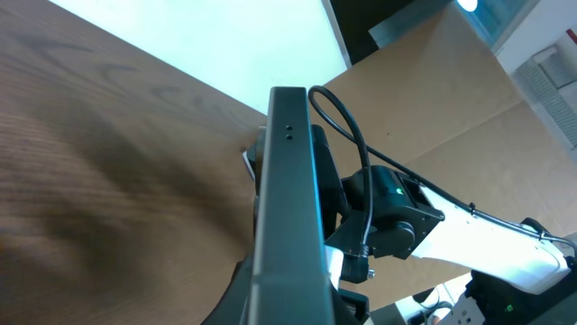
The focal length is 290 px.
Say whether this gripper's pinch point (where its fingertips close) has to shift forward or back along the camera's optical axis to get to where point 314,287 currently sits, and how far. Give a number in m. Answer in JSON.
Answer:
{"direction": "back", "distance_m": 0.032}

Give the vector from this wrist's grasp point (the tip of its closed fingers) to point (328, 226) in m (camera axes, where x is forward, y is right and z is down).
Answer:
(0.176, 0.036, 0.025)

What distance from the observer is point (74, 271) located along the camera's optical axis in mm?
273

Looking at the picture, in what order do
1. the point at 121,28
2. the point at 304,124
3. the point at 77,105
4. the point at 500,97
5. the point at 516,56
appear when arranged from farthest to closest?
1. the point at 516,56
2. the point at 500,97
3. the point at 121,28
4. the point at 77,105
5. the point at 304,124

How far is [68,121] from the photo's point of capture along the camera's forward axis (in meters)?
0.349

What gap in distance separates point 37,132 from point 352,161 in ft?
2.774

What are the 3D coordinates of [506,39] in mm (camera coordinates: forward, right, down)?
(1844, 1371, -785)

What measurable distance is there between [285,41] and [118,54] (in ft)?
1.354

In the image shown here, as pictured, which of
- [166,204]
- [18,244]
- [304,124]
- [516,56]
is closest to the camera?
[304,124]

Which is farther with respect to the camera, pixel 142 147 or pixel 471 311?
pixel 142 147

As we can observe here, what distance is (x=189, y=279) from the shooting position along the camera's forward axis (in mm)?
395

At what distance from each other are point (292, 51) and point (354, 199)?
0.660 m

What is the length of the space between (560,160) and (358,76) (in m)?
0.644

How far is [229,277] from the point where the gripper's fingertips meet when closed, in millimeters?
420

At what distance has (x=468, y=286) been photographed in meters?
0.403

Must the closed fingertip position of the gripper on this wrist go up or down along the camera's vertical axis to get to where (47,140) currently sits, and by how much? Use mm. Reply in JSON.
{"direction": "up", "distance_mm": 58}

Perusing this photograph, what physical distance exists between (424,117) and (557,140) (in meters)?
0.354

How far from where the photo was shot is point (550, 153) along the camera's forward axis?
2.678ft

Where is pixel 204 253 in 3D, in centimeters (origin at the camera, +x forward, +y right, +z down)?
(45.0, -13.3, 13.9)

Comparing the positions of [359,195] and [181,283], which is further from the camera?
[181,283]

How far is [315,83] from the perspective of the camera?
3.580 ft

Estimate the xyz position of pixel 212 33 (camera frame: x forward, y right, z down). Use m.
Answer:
(0.629, -0.169, -0.277)

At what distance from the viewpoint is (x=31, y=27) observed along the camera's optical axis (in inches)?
14.51

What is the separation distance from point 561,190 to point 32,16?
3.893 feet

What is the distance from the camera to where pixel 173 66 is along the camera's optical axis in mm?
669

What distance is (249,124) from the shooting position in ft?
3.145

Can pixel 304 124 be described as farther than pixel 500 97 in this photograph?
No
